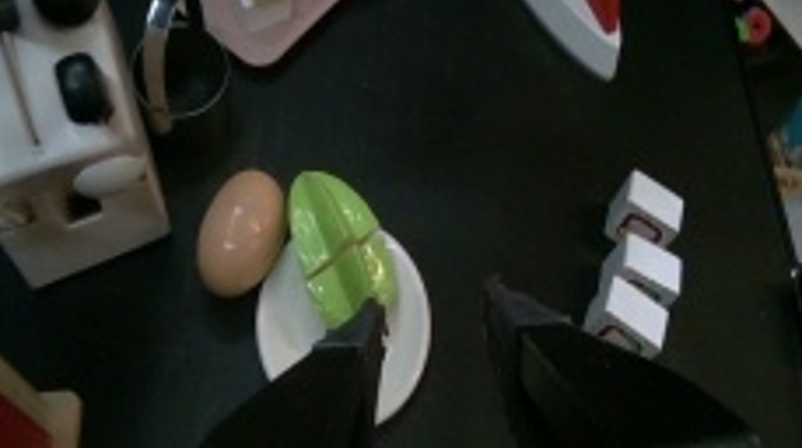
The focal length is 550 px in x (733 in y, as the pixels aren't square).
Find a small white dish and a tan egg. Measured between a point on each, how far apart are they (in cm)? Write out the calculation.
Small white dish: at (288, 327), depth: about 31.2 cm
Tan egg: at (243, 229), depth: about 29.8 cm
Difference in the image plane: about 4.7 cm
Depth difference = 31.2 - 29.8 = 1.4 cm
Distance = sqrt(difference in the image plane^2 + depth difference^2) = sqrt(4.7^2 + 1.4^2) = 4.9 cm
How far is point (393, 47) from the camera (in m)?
0.419
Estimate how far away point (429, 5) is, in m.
0.445
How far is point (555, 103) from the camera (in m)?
0.432
